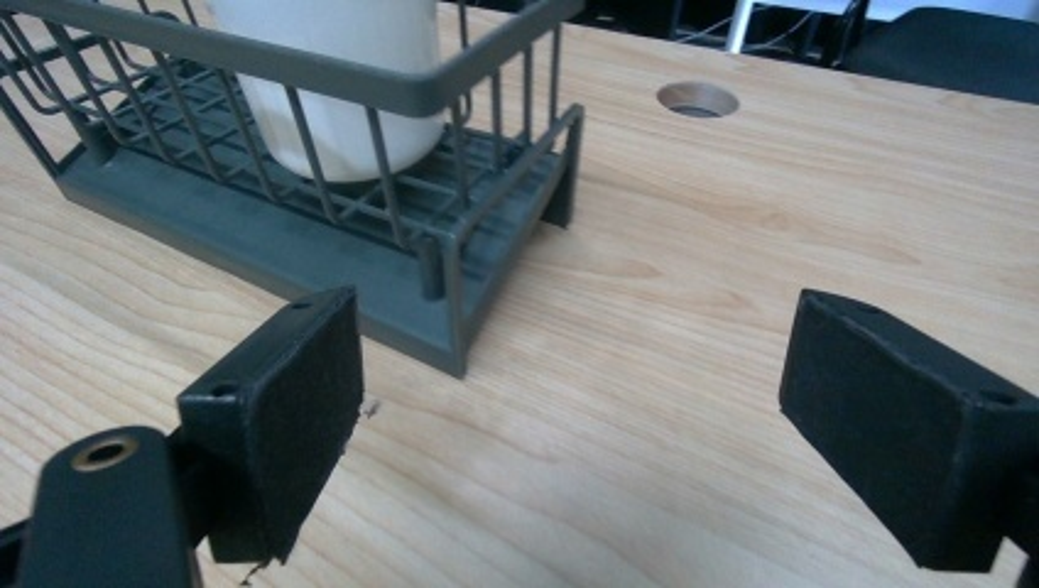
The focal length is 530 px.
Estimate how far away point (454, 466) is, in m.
0.16
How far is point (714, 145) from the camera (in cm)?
29.2
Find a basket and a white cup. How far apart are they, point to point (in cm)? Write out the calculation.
Basket: pixel (268, 226), depth ~ 21.4 cm
White cup: pixel (376, 33), depth ~ 15.0 cm
Gap across the image ~ 7.6 cm
Depth gap = 21.4 - 15.0 = 6.4 cm
Total distance = sqrt(gap across the image**2 + depth gap**2) = sqrt(7.6**2 + 6.4**2) = 9.9 cm
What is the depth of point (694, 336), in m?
0.20
